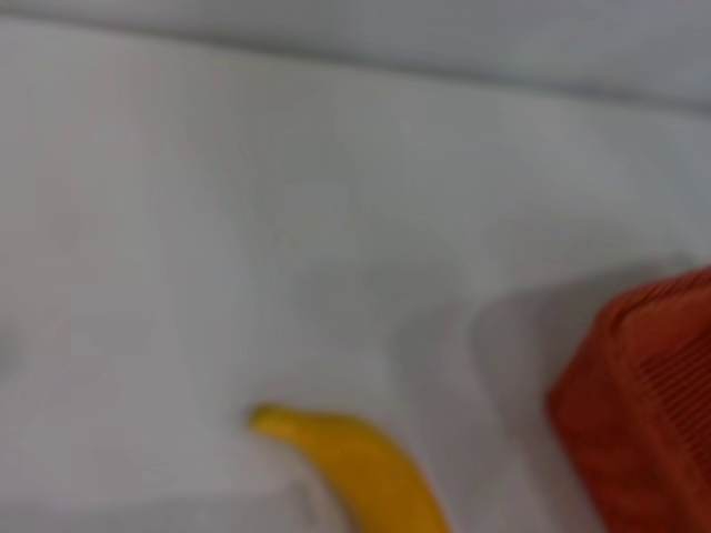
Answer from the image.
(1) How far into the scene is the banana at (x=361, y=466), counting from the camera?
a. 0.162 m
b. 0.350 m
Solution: b
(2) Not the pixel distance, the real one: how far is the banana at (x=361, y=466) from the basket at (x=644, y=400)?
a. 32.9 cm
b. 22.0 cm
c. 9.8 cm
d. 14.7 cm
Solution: d
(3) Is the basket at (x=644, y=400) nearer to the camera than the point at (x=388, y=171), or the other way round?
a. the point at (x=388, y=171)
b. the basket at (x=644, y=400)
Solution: b
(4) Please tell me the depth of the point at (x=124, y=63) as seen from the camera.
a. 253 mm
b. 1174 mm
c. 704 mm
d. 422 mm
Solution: d
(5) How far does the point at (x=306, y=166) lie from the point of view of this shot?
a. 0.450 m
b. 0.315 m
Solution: a
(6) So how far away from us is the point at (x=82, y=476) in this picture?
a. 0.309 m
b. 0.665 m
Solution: a
